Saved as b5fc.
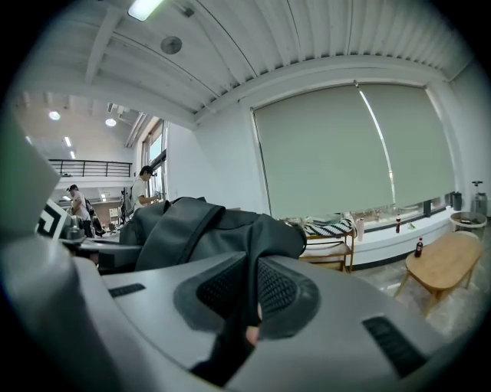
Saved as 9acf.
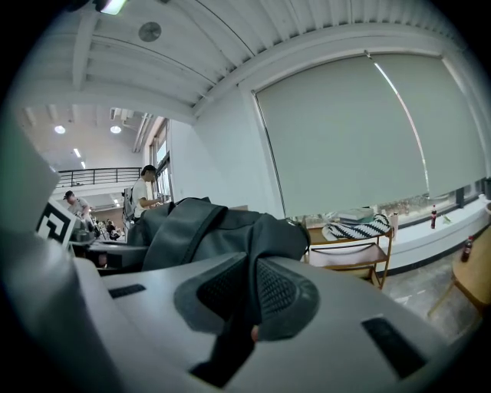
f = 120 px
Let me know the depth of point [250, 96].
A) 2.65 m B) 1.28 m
B

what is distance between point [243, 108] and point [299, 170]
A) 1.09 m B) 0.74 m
A

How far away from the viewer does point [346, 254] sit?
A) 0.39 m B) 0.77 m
B

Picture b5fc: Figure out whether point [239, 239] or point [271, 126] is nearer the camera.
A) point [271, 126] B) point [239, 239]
B

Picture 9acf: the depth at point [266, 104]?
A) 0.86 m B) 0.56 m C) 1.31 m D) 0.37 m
C

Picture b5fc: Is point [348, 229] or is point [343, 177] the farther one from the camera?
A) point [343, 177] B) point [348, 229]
A

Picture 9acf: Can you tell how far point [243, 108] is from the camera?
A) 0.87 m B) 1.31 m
B

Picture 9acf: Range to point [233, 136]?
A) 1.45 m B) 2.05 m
A

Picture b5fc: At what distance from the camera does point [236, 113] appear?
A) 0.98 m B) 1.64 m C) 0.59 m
B

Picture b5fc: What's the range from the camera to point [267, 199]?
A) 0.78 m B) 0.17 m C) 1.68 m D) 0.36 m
C

